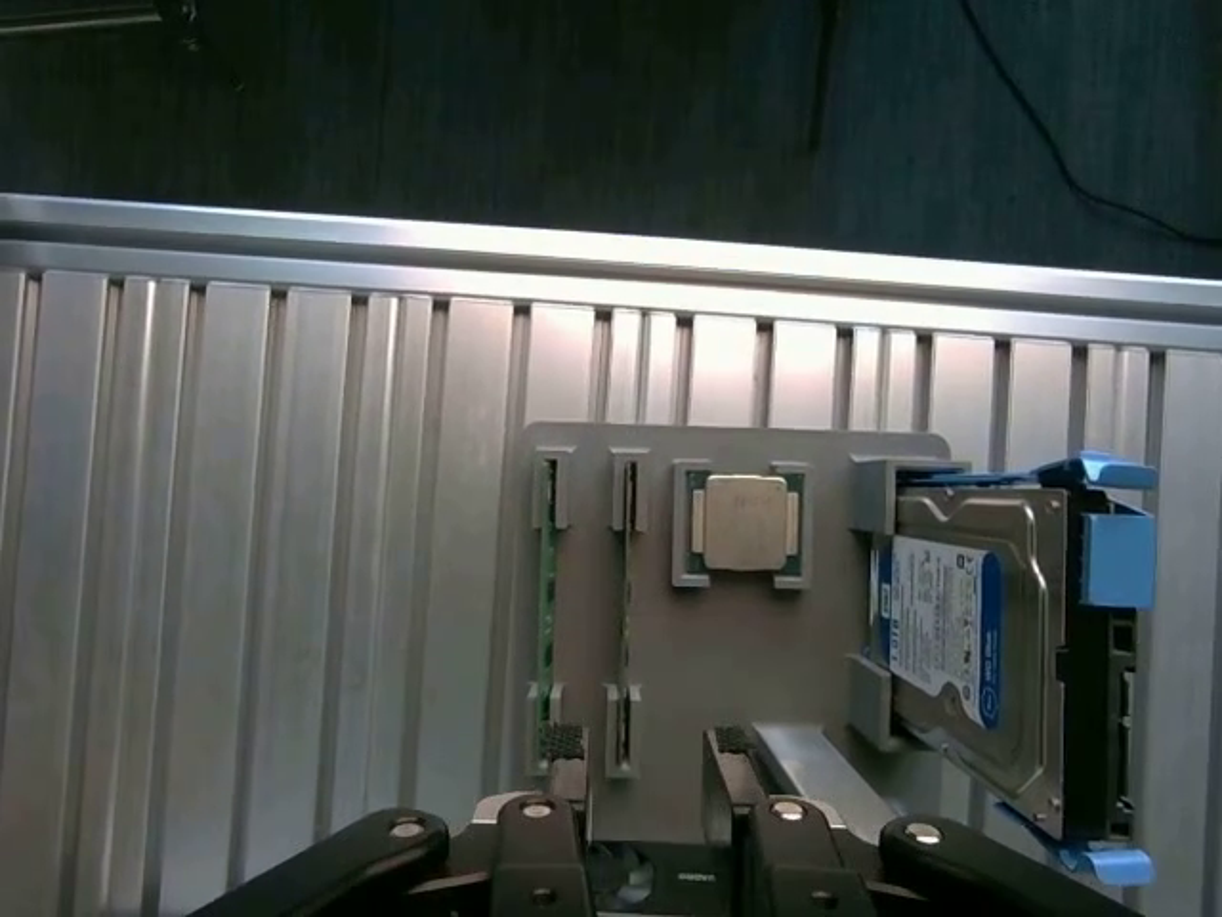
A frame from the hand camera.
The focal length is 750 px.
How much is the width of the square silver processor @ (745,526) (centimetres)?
4.4 cm
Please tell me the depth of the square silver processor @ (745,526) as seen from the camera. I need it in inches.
13.7 in
